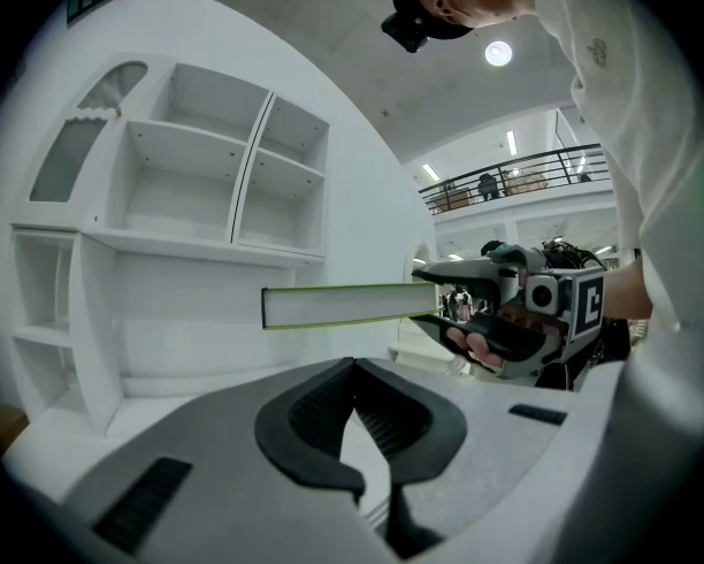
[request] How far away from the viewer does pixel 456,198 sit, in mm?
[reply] approx. 3177 mm
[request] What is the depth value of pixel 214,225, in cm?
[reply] approx. 51.7 cm
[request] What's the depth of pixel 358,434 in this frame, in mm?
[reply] approx. 396 mm
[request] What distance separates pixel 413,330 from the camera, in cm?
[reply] approx. 120.5 cm
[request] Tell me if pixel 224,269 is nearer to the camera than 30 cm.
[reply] no
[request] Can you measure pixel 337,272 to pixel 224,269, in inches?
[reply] approx. 20.4 in
